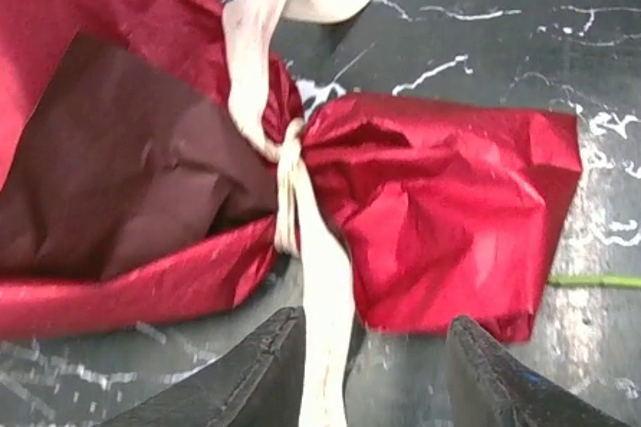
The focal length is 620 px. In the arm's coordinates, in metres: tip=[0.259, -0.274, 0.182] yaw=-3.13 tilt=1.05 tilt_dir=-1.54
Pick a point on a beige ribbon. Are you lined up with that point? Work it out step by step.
Beige ribbon: pixel (324, 426)
Spot straight below the gripper: (393, 343)
Gap right in the image ≈ -0.034 m
Gap up in the image ≈ -0.041 m
Image right, in the arm's axes = (cos(yaw), sin(yaw)) = (cos(-3.13), sin(-3.13)) = (-1.000, -0.012)
Image up, in the arm's axes = (-sin(yaw), cos(yaw)) = (0.012, -1.000)
Move = gap right * image right + gap up * image up = -0.034 * (-1.000, -0.012) + (-0.041) * (0.012, -1.000) = (0.034, 0.041) m
Target = tip + move = (0.259, -0.274) + (0.034, 0.041) = (0.293, -0.233) m
Length of the move = sqrt(0.034^2 + 0.041^2) = 0.053 m
Lined up (within 0.02 m)? 0.053 >= 0.02, so no
